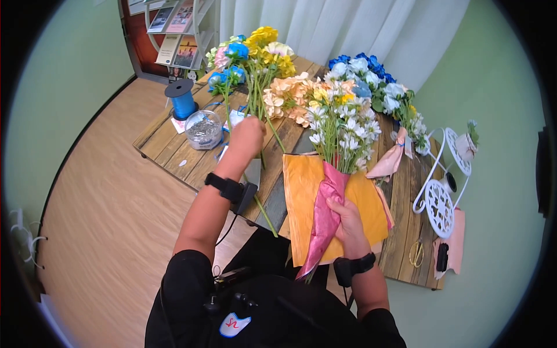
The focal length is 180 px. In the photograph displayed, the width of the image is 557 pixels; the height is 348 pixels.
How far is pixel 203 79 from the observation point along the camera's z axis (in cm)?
57.0

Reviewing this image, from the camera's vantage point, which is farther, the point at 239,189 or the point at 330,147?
the point at 330,147

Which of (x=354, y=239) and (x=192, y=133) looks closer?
(x=354, y=239)

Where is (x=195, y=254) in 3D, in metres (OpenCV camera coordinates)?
(-0.124, 0.124, 0.229)

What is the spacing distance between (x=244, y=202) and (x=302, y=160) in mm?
195

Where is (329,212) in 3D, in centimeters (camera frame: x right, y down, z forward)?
(10.8, 8.5, 36.3)

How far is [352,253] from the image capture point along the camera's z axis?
325 millimetres

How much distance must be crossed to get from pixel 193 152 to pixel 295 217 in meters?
0.30

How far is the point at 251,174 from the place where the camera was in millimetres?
427

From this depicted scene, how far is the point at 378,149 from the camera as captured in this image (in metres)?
0.56

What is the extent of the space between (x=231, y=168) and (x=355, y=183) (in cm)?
34.0

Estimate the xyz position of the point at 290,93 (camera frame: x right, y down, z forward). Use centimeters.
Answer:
(3.8, -23.9, 50.2)

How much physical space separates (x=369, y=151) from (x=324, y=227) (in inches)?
12.45

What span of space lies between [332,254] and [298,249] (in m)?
0.08

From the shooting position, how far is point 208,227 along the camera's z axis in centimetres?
27.6

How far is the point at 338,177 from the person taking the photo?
37.7 centimetres

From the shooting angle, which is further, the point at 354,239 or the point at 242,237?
the point at 242,237

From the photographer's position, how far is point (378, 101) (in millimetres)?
632

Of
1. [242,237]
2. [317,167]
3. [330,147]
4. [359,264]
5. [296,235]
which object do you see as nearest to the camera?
[359,264]

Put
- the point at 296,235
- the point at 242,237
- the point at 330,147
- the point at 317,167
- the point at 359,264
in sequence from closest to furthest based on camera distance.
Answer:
1. the point at 359,264
2. the point at 296,235
3. the point at 330,147
4. the point at 317,167
5. the point at 242,237

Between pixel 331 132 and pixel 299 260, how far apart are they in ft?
1.03

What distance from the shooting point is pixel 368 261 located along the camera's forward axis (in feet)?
0.99

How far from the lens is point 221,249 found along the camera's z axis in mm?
972
